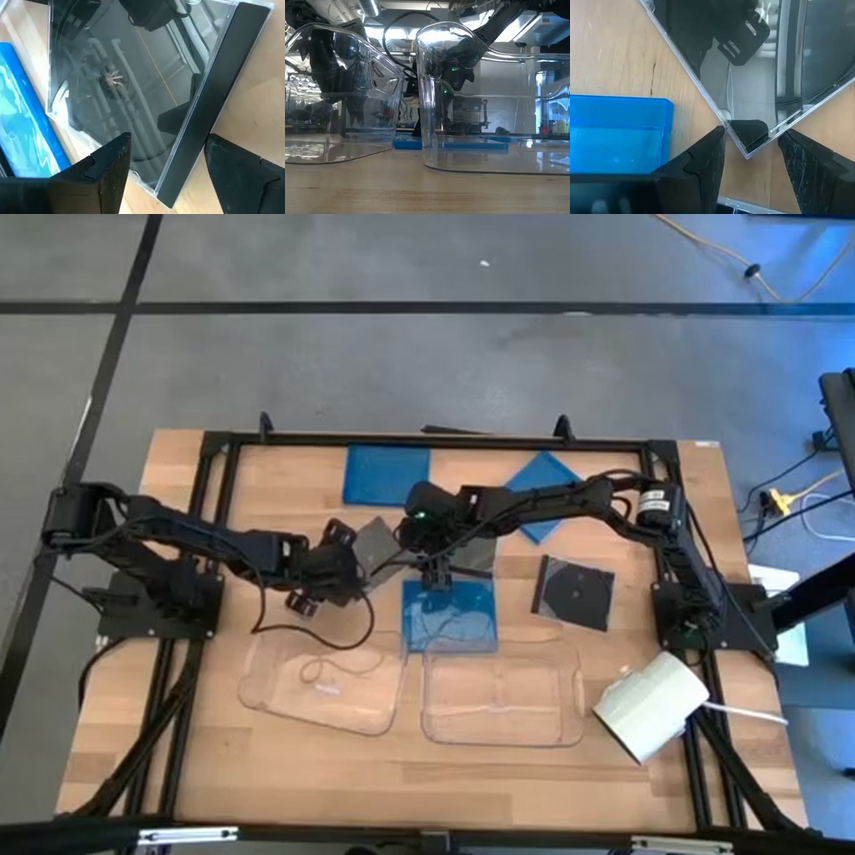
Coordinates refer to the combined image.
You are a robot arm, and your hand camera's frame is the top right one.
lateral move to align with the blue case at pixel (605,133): left: 0.079 meters
